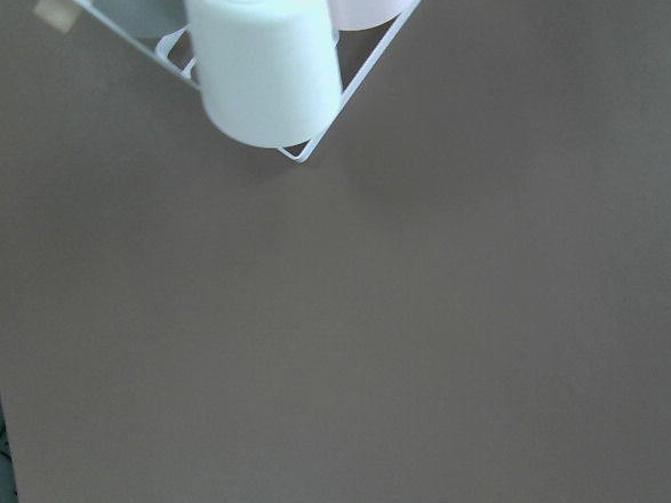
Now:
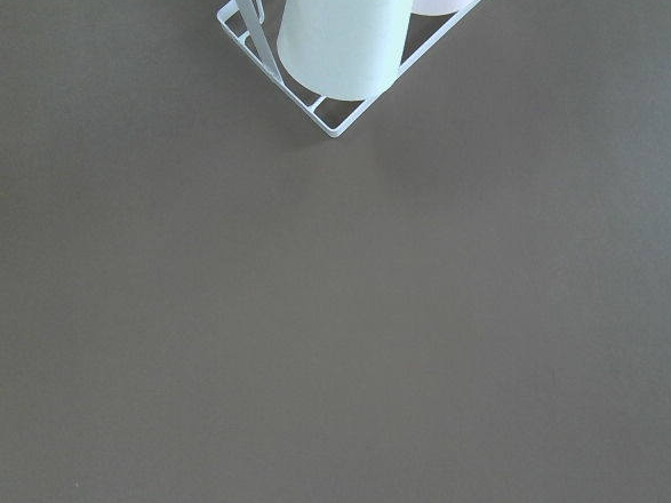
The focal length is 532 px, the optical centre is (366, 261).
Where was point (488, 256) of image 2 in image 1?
[394, 283]
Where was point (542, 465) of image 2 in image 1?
[492, 489]
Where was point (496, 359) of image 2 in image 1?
[424, 390]
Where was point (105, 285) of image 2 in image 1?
[35, 388]
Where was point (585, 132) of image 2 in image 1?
[473, 120]
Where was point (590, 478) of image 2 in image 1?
[545, 494]
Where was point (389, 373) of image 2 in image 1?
[318, 424]
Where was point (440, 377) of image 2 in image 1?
[370, 419]
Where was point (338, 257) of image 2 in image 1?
[242, 317]
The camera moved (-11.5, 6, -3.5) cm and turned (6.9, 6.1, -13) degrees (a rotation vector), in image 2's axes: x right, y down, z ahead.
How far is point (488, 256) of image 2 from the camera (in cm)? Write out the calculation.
Match in image 1: (394, 283)
Lens distortion: small
Without the rotation = (394, 283) rotated by (-6.9, -6.1, 13) degrees = (325, 347)
Shift in x = 325 - 488 = -163 px
Pixels from centre = 325 - 366 = -41 px
Depth = (focal length * move right - pixels from centre * move ahead) / shift = (532 * (-11.5) - (-41) * (-3.5)) / (-163) = (-6118 - 143.5) / (-163) = -6261.5 / (-163) = 38.4 cm
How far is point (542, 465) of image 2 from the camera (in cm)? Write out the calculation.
Match in image 1: (492, 489)
Lens distortion: small
Without the rotation = (492, 489) rotated by (-6.9, -6.1, 13) degrees = (376, 583)
Shift in x = 376 - 542 = -166 px
Pixels from centre = 376 - 366 = 10 px
Depth = (focal length * move right - pixels from centre * move ahead) / shift = (532 * (-11.5) - 10 * (-3.5)) / (-166) = (-6118 - (-35)) / (-166) = -6083 / (-166) = 36.6 cm
